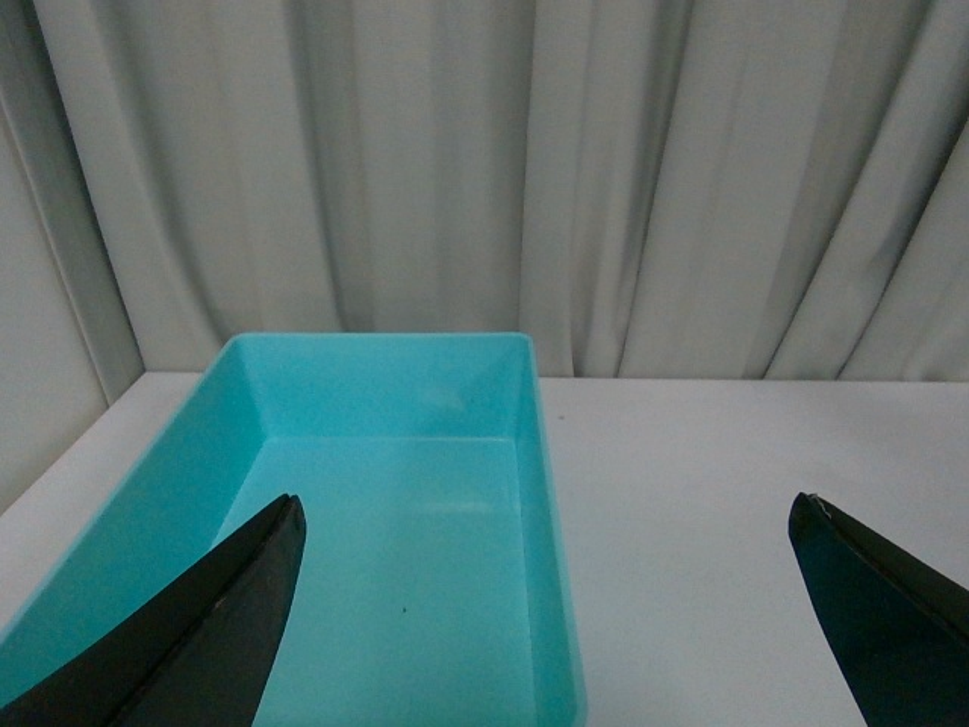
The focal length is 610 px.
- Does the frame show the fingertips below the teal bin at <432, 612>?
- no
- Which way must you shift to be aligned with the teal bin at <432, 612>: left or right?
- left
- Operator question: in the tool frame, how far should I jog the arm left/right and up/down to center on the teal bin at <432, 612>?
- 4.1 centimeters to the left / 24.8 centimeters down
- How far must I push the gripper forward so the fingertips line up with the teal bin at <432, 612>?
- approximately 17.3 centimeters
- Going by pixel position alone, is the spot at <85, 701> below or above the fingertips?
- below
